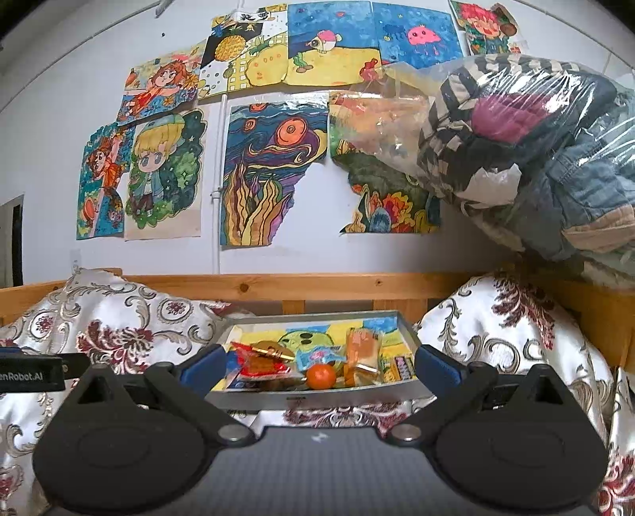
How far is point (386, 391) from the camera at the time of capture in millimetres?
346

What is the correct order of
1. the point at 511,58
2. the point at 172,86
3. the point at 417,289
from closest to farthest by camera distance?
the point at 511,58
the point at 417,289
the point at 172,86

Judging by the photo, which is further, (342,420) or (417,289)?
(417,289)

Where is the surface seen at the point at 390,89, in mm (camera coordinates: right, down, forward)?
(174, -463, 616)

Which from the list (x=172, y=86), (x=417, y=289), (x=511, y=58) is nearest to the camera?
(x=511, y=58)

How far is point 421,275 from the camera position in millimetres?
596

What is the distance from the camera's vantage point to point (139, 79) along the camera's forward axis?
0.67 metres

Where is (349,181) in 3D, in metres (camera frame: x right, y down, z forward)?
(0.067, -0.216, 0.660)

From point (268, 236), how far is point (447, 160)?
43.4 cm

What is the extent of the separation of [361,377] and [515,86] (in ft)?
1.60

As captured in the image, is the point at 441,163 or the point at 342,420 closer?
the point at 342,420

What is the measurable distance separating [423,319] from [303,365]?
26.7 centimetres

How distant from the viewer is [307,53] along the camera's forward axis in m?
0.63

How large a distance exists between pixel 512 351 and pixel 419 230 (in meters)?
0.40

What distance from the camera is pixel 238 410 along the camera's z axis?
382 mm

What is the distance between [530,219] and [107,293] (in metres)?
0.72

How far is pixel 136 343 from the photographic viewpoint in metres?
0.39

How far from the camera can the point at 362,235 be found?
667 millimetres

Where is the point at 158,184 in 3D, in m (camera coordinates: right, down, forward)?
(-0.443, -0.245, 0.686)

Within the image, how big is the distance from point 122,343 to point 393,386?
1.337ft

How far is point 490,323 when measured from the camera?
0.39m

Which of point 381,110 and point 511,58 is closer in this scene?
point 511,58

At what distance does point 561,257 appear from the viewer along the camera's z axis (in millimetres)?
332
